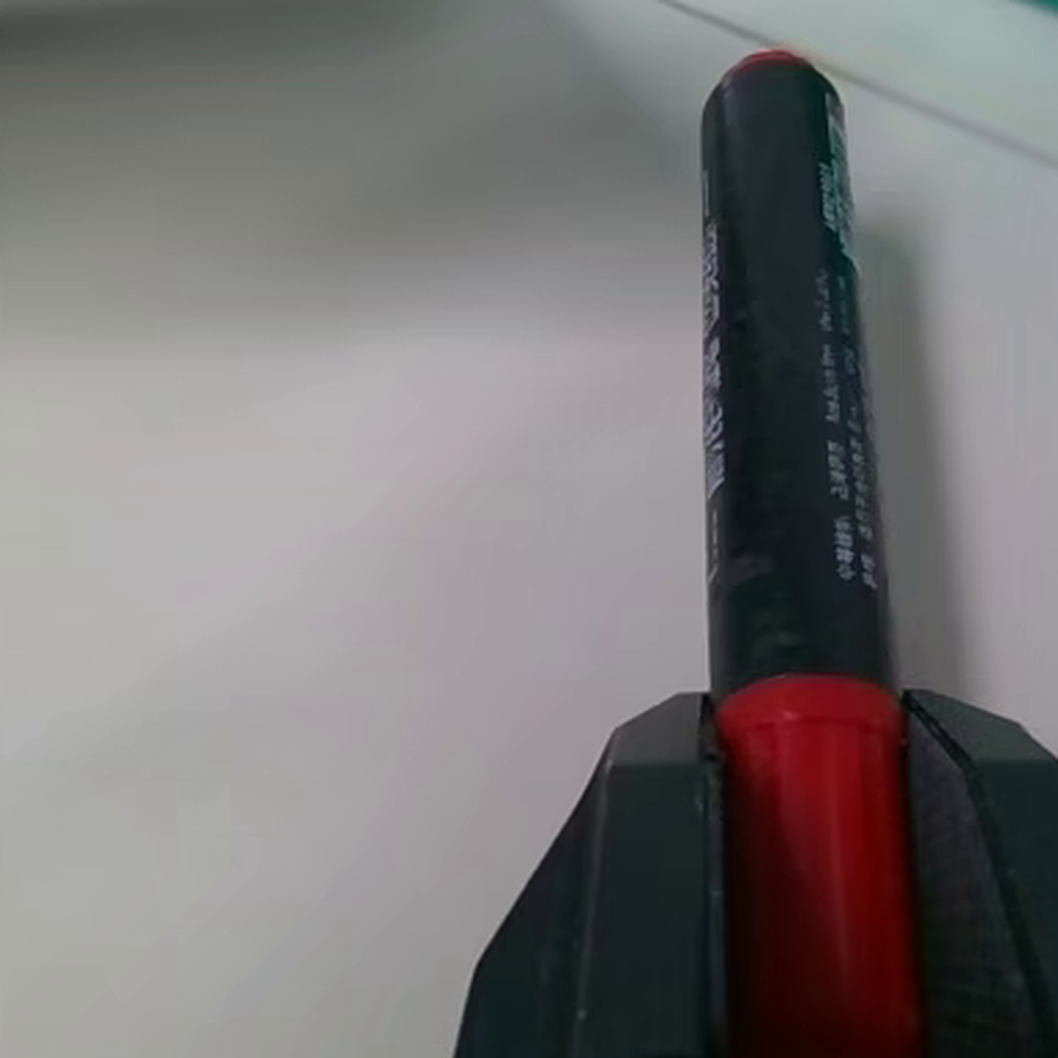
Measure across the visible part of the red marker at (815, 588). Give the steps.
True size ≈ 1.6 cm
Opposite edges: (713, 593), (888, 585)
Size in pixels = √((888 - 713)² + (593 - 585)²) = 175 px
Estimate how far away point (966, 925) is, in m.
0.070
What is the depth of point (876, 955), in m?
0.077
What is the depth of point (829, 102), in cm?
13.7
